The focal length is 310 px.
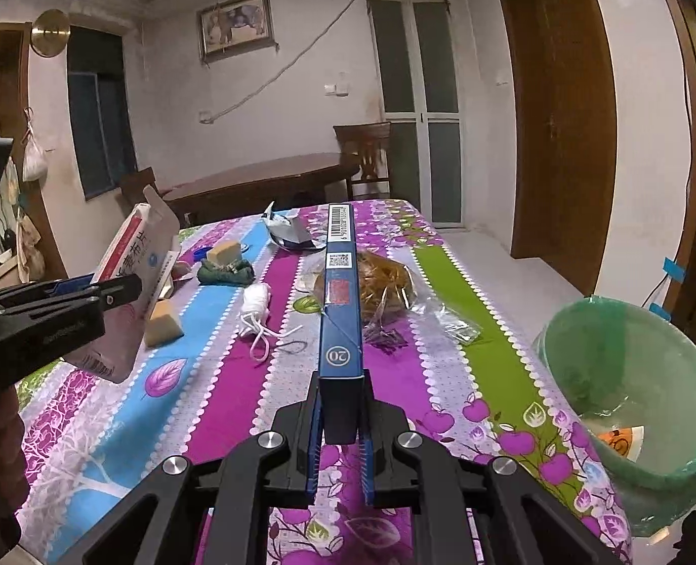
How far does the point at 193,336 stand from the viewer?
30.1 cm

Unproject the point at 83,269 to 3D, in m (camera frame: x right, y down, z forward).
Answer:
(-1.538, -0.103, 1.332)

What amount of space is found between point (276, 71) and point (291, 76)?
0.125 m

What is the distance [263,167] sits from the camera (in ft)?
5.840

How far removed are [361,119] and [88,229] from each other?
205.1 centimetres

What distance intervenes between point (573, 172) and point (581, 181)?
0.308ft

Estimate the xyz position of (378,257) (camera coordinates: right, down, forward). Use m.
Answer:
(0.032, -0.026, 0.327)

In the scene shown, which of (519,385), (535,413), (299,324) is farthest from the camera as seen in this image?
(299,324)

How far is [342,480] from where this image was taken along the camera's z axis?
152mm

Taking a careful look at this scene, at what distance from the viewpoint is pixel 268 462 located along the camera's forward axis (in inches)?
2.57

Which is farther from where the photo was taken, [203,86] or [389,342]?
[203,86]

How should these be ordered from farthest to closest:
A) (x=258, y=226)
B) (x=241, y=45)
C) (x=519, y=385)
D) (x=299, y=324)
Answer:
(x=241, y=45) > (x=258, y=226) > (x=299, y=324) > (x=519, y=385)

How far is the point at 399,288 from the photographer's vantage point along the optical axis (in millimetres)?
302

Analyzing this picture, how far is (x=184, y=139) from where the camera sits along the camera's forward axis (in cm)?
212.2

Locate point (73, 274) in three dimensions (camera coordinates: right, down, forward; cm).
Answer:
(-153.6, -7.3, 124.2)

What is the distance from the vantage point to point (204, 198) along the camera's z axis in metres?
1.289

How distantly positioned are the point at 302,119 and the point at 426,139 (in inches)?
39.02

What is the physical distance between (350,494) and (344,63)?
2540 millimetres

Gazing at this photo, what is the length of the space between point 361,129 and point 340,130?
15.1 cm

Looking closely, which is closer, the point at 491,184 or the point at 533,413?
the point at 533,413

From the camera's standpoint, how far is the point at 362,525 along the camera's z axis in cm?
12.5

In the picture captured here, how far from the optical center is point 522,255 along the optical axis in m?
2.013
